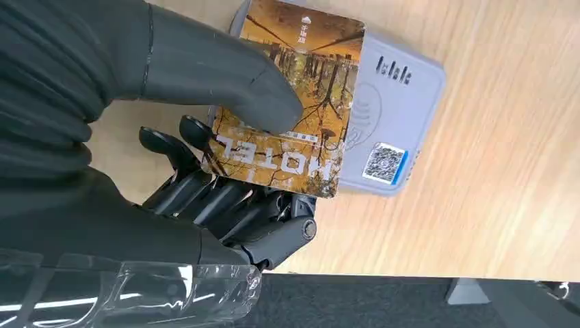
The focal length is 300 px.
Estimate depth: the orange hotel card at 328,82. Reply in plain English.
Measured from the camera, the orange hotel card at 328,82 is 129mm away.
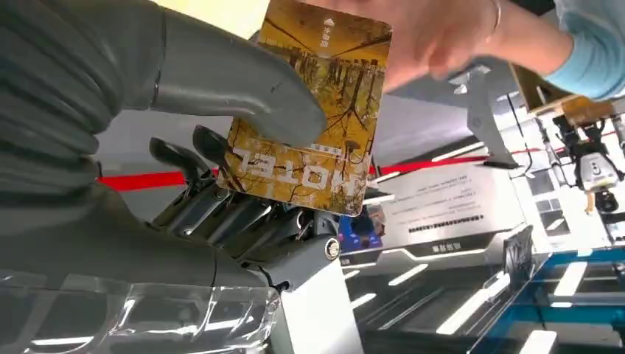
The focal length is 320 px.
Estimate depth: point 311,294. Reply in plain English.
Measured from the camera, point 311,294 is 3374mm away.
